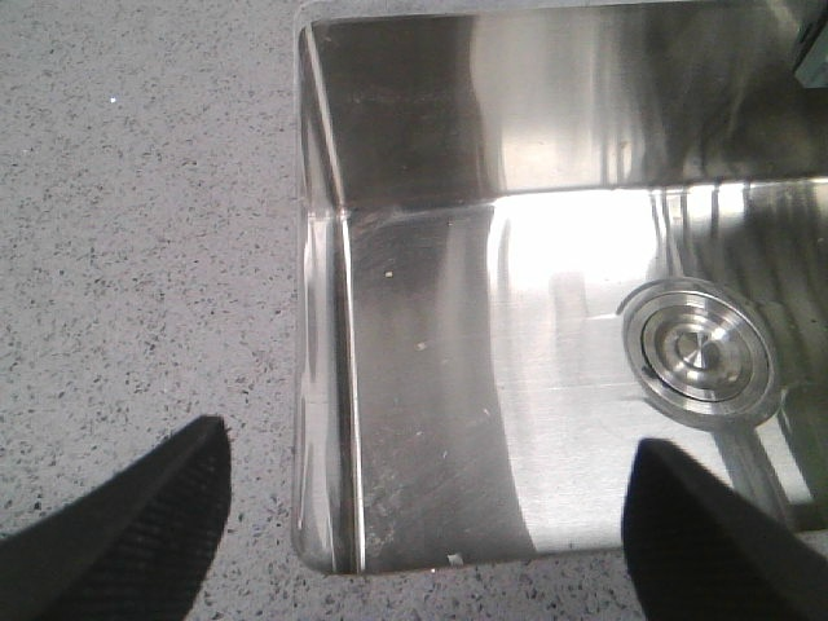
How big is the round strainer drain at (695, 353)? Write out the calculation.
Actual span ~ 11.6 cm
Edge pixels: (630, 363), (770, 343)
Span in the image = sqrt((770 - 630)**2 + (363 - 343)**2) = 141 px
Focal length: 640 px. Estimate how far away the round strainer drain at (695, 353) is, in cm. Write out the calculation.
Distance from the camera = focal length * actual span / span in the image = 640 * 11.6 / 141 = 52.7 cm
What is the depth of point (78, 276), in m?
0.300
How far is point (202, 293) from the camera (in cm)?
29.6
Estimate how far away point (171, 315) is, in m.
0.290
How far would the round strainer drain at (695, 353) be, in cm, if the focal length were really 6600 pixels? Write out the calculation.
Distance from the camera = focal length * actual span / span in the image = 6600 * 11.6 / 141 = 543.0 cm
